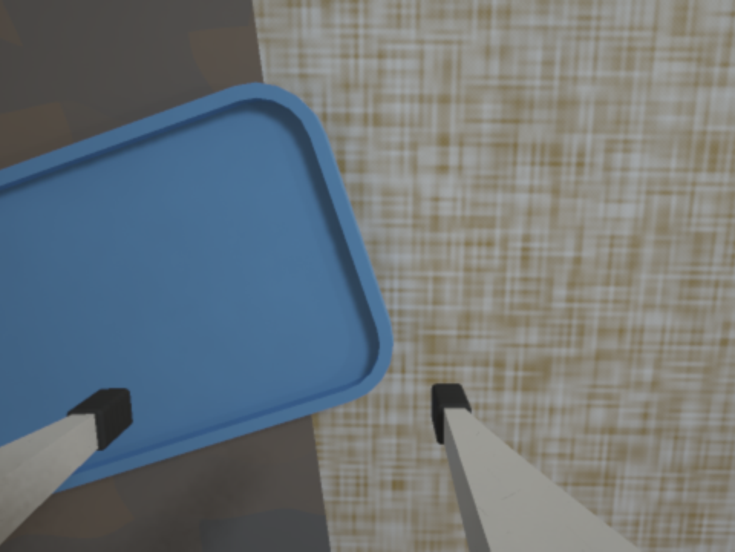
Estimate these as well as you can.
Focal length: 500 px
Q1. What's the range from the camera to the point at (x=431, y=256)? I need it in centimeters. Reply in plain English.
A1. I'd say 24.9 cm.

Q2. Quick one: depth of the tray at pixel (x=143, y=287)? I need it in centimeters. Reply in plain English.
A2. It's 25.6 cm away.

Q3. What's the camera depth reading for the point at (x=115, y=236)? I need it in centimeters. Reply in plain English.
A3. Close to 25.2 cm.

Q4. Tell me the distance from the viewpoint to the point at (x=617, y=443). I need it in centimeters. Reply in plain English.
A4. Depth: 26.1 cm.

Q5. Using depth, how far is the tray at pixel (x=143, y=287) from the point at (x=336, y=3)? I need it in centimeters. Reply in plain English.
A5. ~16.5 cm

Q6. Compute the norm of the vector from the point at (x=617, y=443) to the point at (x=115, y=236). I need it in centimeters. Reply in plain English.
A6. Looks like 28.1 cm.

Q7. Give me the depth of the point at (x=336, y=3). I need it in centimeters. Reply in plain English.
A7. Its depth is about 23.0 cm.

